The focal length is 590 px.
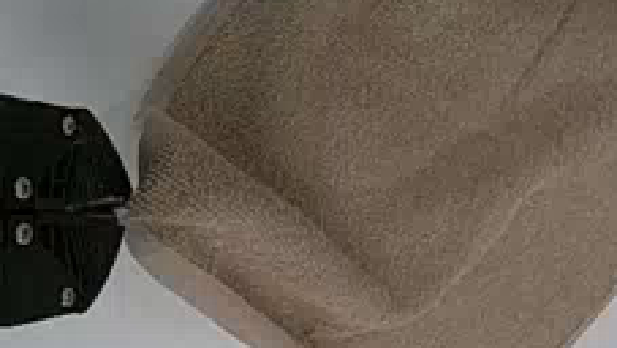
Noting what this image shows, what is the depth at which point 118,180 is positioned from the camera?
0.199m

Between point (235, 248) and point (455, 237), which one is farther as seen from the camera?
point (455, 237)

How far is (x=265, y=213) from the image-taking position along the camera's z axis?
0.234 meters

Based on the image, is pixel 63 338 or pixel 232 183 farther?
pixel 63 338

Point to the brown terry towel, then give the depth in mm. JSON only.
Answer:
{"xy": [555, 88], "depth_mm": 304}

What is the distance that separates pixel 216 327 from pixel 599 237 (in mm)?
227

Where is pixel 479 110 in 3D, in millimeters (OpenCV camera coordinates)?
(86, -32, 295)

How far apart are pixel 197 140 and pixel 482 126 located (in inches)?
5.84

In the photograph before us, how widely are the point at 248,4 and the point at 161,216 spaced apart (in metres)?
0.094

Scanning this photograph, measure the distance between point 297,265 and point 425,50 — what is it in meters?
0.116

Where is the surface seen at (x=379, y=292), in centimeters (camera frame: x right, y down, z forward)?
(3.4, 5.8, 28.4)

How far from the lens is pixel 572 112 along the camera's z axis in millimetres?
304

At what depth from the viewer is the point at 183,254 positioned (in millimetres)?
248

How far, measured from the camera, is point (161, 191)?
218mm

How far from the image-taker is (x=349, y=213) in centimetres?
28.8

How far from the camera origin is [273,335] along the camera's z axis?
28.6 centimetres

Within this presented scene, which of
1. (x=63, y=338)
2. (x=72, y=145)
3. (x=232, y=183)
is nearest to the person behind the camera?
(x=72, y=145)

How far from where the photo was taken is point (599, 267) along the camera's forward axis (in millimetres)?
349
